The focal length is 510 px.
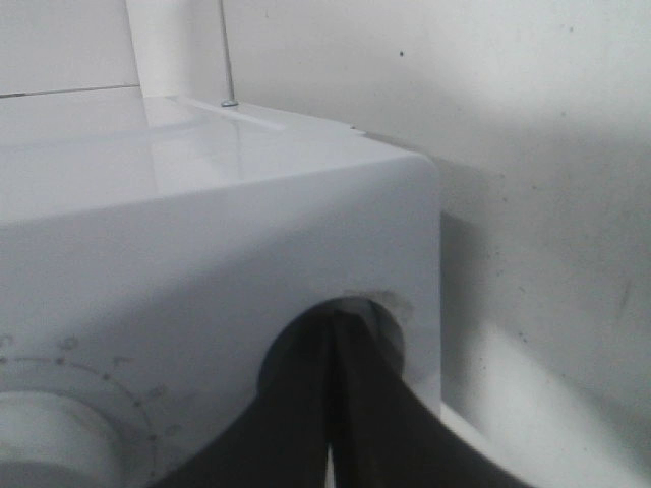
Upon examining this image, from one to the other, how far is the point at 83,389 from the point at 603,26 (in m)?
0.11

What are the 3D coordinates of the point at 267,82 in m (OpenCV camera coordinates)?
(-0.031, -0.076, 0.273)

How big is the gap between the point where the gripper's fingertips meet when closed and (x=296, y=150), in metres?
0.05

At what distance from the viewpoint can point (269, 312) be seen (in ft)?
0.33

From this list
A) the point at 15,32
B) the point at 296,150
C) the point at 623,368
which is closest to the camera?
the point at 623,368

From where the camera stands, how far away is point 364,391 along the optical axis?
0.274ft

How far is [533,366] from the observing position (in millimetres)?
119

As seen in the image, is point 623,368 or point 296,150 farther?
point 296,150

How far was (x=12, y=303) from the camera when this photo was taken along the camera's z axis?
0.08 m

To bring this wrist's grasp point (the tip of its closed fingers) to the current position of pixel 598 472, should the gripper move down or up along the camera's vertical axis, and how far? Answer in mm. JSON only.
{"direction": "down", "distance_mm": 20}

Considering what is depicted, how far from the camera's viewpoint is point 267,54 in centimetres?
26.4

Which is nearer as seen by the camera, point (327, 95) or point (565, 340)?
point (565, 340)

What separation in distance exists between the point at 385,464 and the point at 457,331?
8.7cm

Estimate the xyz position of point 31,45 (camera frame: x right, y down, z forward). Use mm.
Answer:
(-414, -252, 720)

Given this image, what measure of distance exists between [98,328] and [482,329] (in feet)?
0.31

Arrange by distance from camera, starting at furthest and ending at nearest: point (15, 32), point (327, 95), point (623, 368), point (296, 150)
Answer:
point (15, 32)
point (327, 95)
point (296, 150)
point (623, 368)

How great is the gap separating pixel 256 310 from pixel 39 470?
4.2cm

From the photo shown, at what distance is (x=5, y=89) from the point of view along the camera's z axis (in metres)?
0.70

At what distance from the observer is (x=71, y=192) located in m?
0.10

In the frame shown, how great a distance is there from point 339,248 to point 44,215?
0.05m

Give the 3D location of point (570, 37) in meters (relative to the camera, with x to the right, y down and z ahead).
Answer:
(0.045, -0.034, 0.094)

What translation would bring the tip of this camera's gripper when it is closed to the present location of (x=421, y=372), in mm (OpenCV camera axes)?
(23, 4, 0)

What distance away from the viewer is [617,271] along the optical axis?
93mm

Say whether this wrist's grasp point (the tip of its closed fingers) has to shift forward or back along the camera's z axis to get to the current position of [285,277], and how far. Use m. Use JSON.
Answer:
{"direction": "back", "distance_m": 0.020}

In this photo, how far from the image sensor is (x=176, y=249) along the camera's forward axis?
0.09 metres
